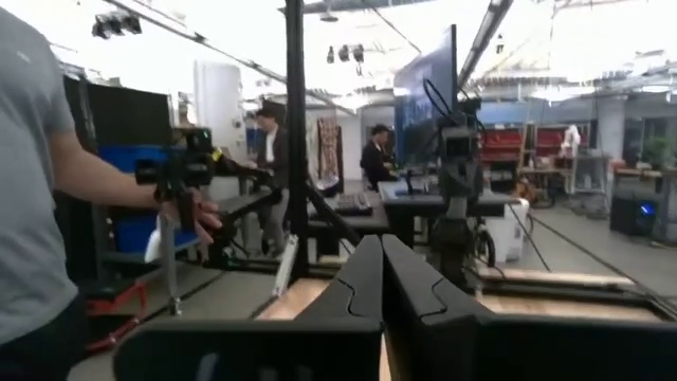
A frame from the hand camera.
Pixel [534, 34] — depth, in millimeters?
4514 mm
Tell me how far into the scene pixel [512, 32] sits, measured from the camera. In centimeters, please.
456.4 cm
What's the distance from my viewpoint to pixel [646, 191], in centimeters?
403.4 cm
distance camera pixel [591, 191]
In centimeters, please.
473.0 cm
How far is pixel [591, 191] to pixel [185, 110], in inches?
218.6 in
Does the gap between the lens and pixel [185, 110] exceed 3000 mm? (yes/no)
yes
